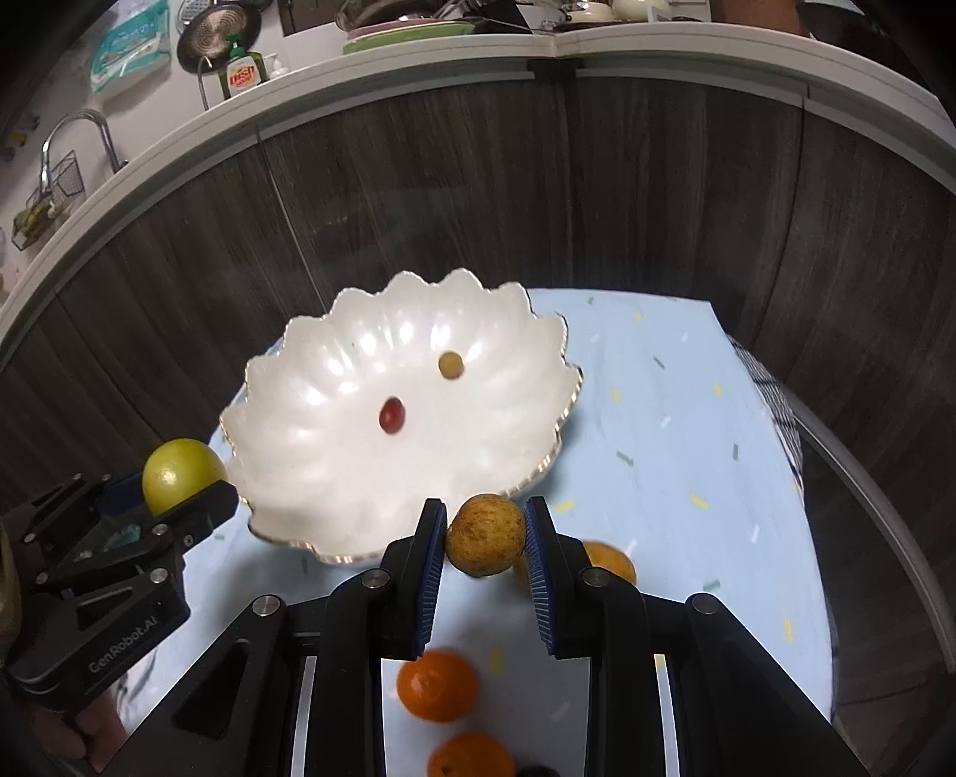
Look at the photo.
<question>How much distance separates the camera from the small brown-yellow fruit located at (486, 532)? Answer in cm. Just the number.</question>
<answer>10.1</answer>
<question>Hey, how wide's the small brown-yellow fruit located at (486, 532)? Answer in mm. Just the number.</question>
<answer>22</answer>
